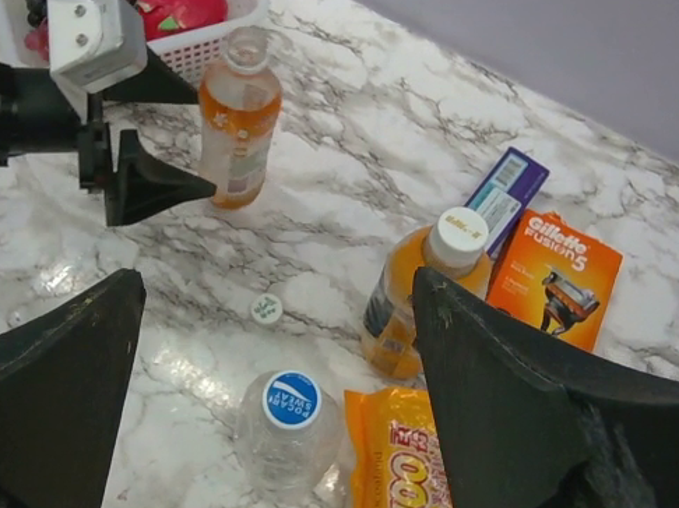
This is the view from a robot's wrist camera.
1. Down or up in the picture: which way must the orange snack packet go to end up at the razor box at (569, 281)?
up
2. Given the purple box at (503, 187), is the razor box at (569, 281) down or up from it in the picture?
down
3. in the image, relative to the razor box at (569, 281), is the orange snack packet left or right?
left
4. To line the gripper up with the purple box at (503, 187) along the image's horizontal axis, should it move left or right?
right
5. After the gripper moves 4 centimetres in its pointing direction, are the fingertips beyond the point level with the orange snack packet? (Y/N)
Y
